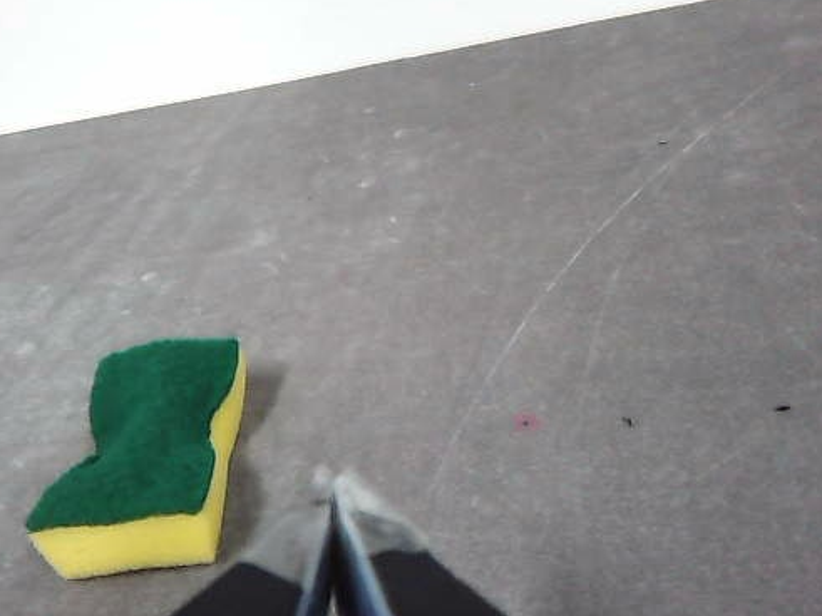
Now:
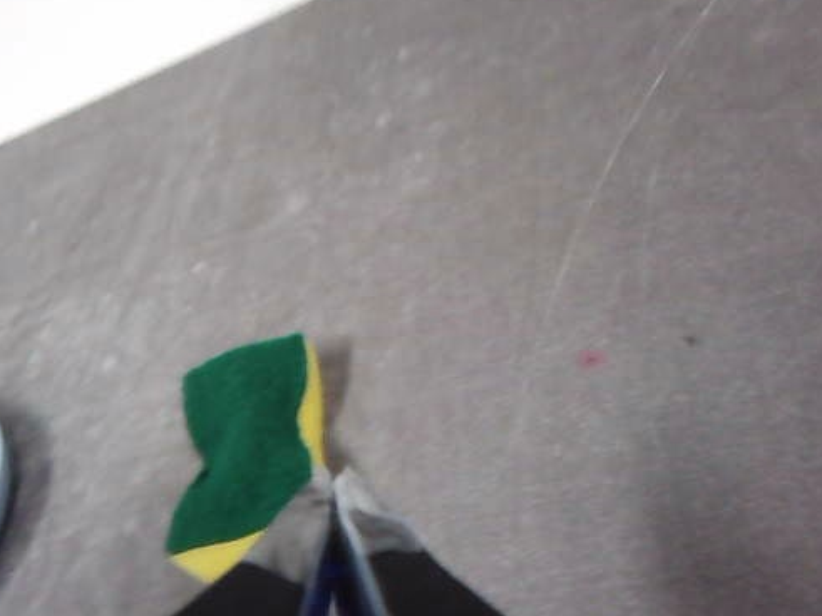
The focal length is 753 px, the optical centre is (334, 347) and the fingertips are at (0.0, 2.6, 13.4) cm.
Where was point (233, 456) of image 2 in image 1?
[131, 441]
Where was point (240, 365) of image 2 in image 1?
[164, 357]
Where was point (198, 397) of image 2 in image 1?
[109, 381]
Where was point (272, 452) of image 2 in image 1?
[175, 444]
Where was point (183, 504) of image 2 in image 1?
[60, 482]
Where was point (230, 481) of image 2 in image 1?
[119, 465]
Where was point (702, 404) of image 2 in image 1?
[630, 481]
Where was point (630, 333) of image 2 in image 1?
[568, 406]
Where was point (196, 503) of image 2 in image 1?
[75, 483]
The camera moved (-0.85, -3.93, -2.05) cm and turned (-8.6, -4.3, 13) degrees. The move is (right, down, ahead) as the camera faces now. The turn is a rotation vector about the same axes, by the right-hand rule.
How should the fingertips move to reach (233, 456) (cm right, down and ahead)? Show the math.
In image 1: (131, 441)
Lens distortion: small
Without the rotation = (131, 441) rotated by (8.6, 4.3, -13) degrees = (205, 363)
Disparity in y = 363 - 456 = -93 px
Pixels from centre = 363 - 347 = 16 px
Depth = (focal length * move down - pixels from centre * move ahead) / disparity = (753 * (-3.93) - 16 * (-2.05)) / (-93) = (-2959.29 - (-32.8)) / (-93) = -2926.49 / (-93) = 31.5 cm
Right of the camera = (x - centre x) * depth / focal length = (233 - 334) * 31.5 / 753 = -4.2 cm
Down from the camera = (y - centre y) * depth / focal length = (456 - 347) * 31.5 / 753 = 4.6 cm
Offset = (right, down, depth) - fingertips = (-4.2, 4.6, 31.5) - (0.0, 2.6, 13.4) = (-4.2, 2.0, 18.1) cm
Would closing now pinch that exact spot? no
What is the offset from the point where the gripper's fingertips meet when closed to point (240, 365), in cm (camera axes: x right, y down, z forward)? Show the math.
In image 1: (164, 357)
Lens distortion: small
Without the rotation = (164, 357) rotated by (8.6, 4.3, -13) degrees = (215, 276)
Disparity in y = 276 - 365 = -89 px
Pixels from centre = 276 - 347 = -71 px
Depth = (focal length * move down - pixels from centre * move ahead) / disparity = (753 * (-3.93) - (-71) * (-2.05)) / (-89) = (-2959.29 - 145.55) / (-89) = -3104.84 / (-89) = 34.9 cm
Right of the camera = (x - centre x) * depth / focal length = (240 - 334) * 34.9 / 753 = -4.4 cm
Down from the camera = (y - centre y) * depth / focal length = (365 - 347) * 34.9 / 753 = 0.8 cm
Offset = (right, down, depth) - fingertips = (-4.4, 0.8, 34.9) - (0.0, 2.6, 13.4) = (-4.4, -1.8, 21.5) cm
Would closing now pinch that exact spot? no
